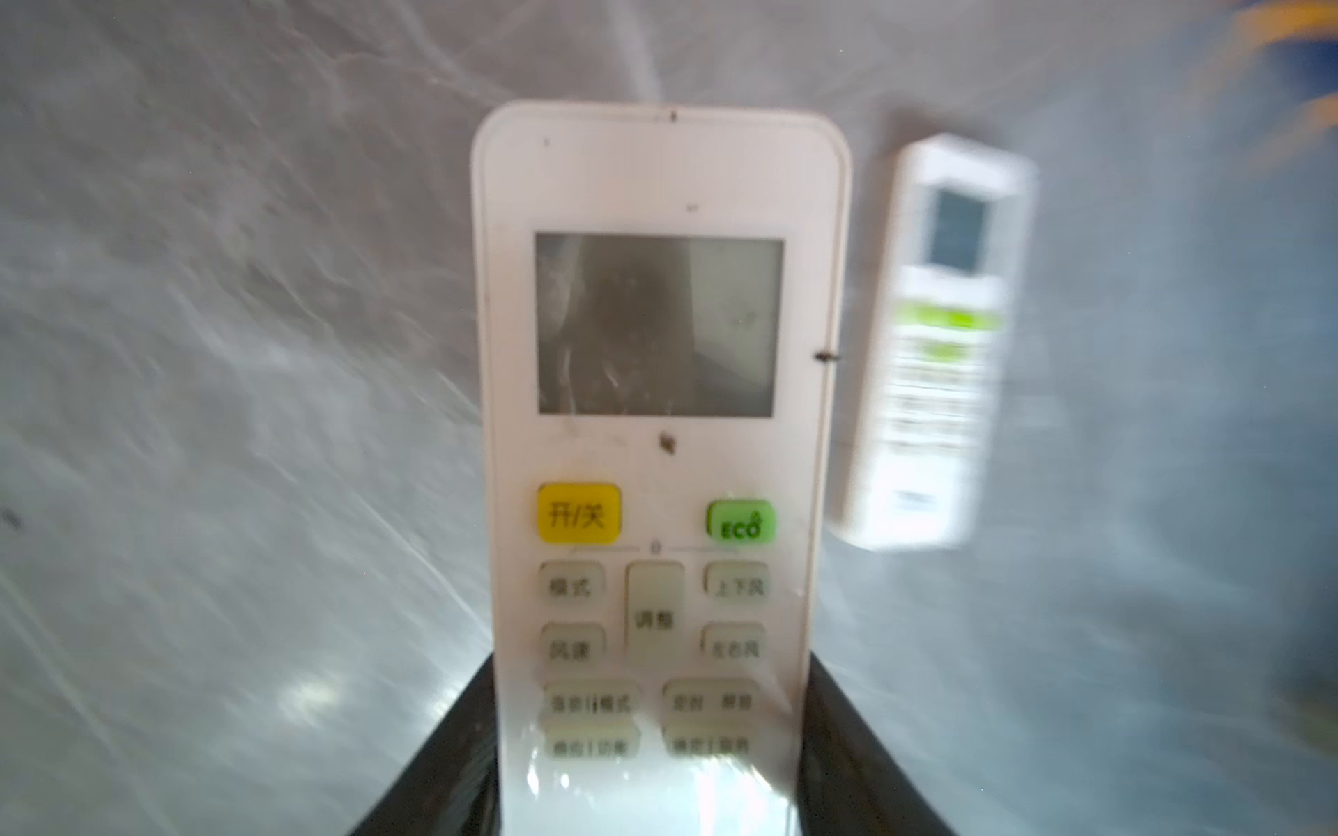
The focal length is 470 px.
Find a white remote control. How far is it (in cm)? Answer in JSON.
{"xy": [662, 221], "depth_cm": 6.8}
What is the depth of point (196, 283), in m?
0.120
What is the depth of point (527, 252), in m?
0.068
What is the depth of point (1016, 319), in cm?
20.3
